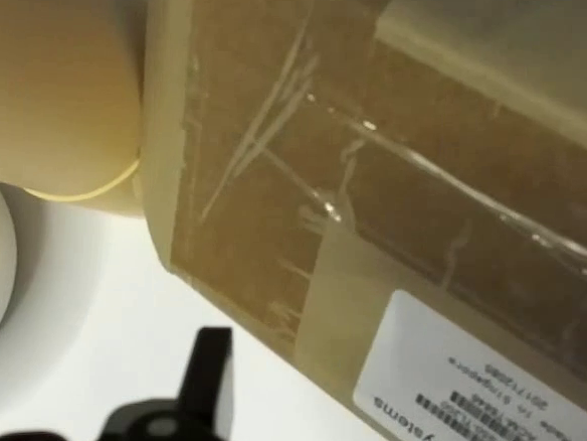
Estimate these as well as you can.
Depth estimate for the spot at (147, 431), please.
Roughly 11.1 cm.
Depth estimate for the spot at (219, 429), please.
Roughly 12.9 cm.
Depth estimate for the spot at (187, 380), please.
Roughly 13.1 cm.
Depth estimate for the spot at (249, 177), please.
Roughly 21.0 cm.
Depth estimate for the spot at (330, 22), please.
Roughly 17.3 cm.
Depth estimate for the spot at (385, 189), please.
Roughly 18.1 cm.
